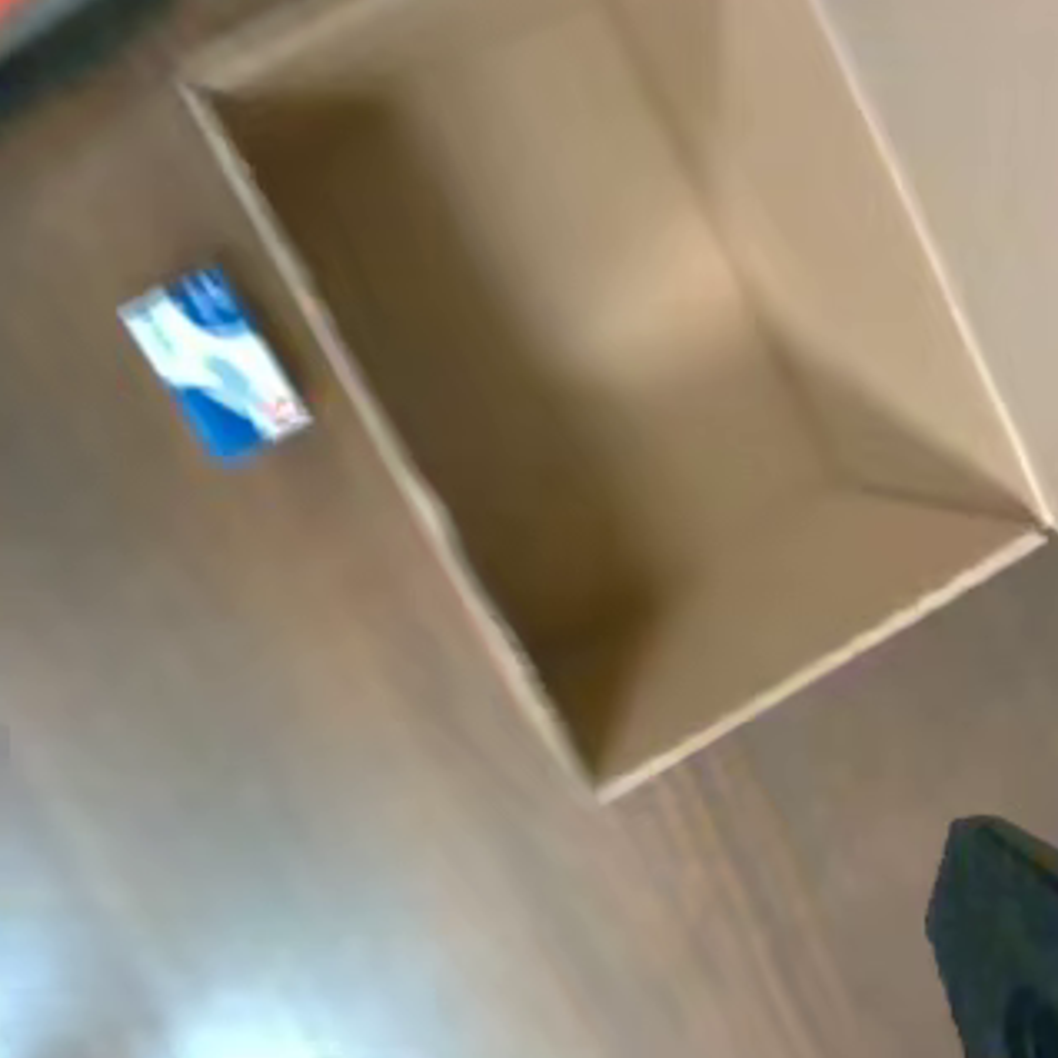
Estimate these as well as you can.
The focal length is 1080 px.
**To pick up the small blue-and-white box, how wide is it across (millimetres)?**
30 mm

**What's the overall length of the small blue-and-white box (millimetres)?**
55 mm

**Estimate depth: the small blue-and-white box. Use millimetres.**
320 mm

